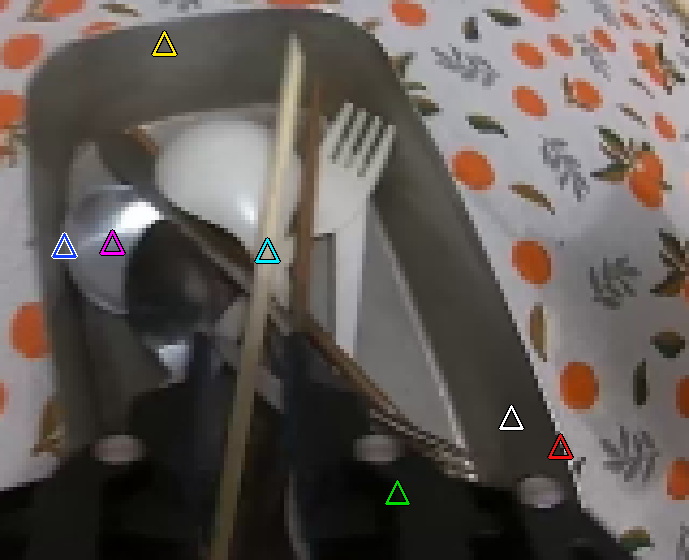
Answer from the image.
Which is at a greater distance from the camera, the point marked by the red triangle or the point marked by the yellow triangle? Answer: the point marked by the yellow triangle
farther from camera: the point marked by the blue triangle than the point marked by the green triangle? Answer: yes
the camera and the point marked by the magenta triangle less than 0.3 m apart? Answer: yes
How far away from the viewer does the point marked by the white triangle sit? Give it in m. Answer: about 0.160 m
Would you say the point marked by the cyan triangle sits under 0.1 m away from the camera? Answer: no
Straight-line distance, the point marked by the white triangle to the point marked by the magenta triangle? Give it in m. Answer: about 0.137 m
